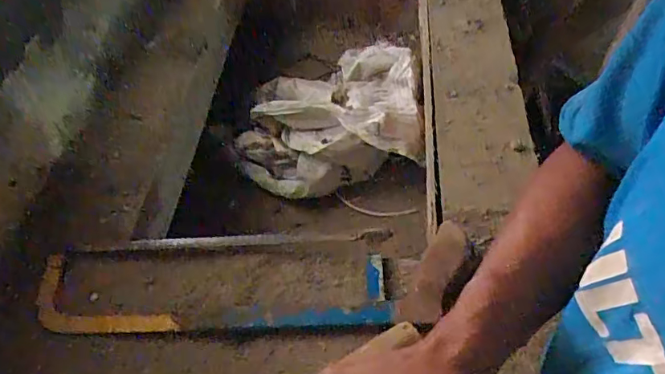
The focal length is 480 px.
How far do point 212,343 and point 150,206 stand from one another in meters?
0.422

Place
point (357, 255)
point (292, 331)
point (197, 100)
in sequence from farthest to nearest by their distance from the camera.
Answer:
1. point (197, 100)
2. point (357, 255)
3. point (292, 331)

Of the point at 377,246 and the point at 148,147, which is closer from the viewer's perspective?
the point at 377,246

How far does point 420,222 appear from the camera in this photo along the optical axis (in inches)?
30.21

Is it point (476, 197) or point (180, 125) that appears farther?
point (180, 125)

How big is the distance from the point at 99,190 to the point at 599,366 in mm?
735

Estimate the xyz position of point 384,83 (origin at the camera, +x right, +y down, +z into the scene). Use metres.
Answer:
(0.088, -0.174, 0.811)

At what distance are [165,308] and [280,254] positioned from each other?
0.413ft

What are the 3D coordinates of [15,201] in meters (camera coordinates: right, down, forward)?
(-0.333, 0.015, 0.518)

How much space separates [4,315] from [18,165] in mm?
158

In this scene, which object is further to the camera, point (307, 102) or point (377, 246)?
point (307, 102)

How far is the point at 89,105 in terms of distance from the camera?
69.5 cm

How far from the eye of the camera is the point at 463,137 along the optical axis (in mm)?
608

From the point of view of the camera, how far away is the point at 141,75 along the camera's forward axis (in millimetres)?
703

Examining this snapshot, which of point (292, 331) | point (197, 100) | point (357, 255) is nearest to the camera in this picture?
point (292, 331)

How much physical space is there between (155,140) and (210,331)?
0.415 meters

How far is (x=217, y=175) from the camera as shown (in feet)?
2.632

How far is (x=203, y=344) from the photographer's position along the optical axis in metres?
0.463

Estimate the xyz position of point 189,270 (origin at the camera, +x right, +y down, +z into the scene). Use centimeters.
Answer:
(-15.2, 8.9, 52.0)

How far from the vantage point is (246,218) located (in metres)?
0.841

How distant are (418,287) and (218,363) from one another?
0.202m

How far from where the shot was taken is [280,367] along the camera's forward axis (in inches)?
17.68

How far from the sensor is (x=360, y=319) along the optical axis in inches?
18.33
